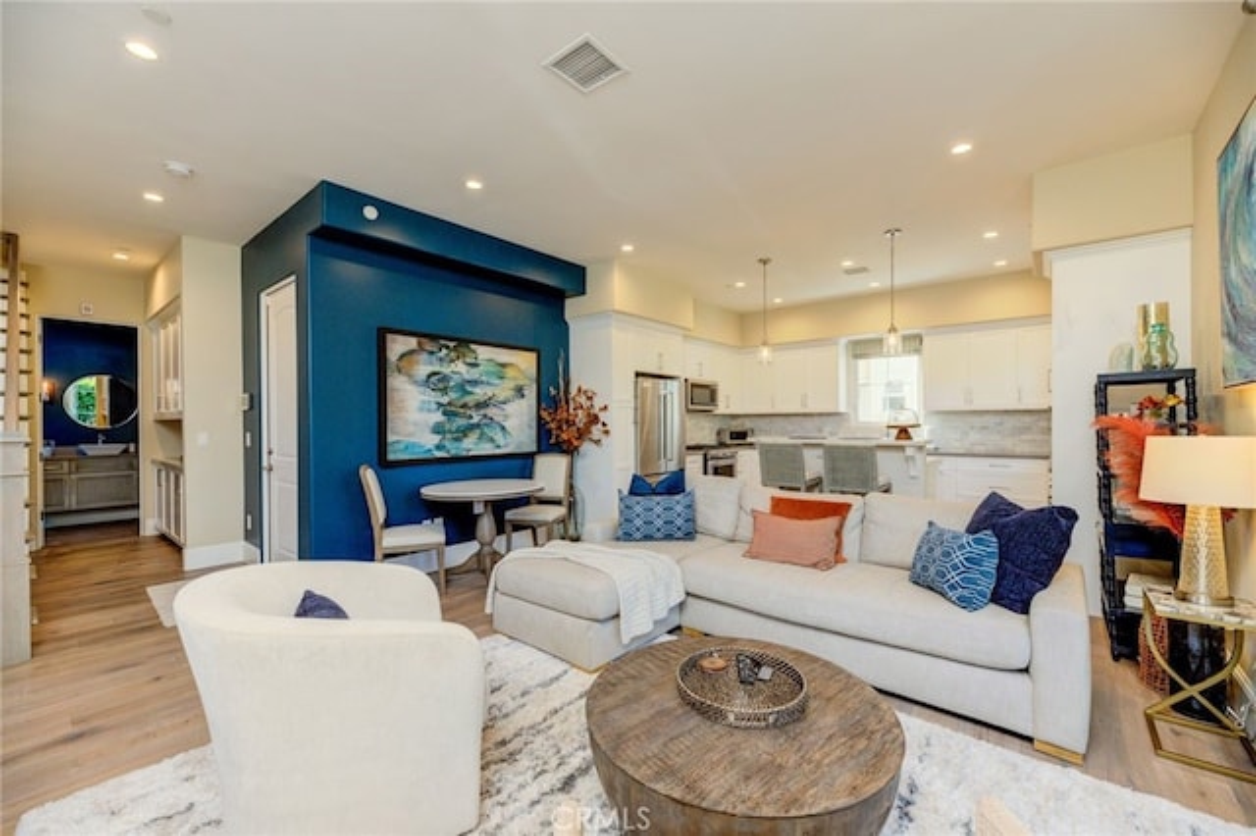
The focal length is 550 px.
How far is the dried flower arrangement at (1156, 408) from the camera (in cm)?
291.3
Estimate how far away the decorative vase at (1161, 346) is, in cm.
295.3
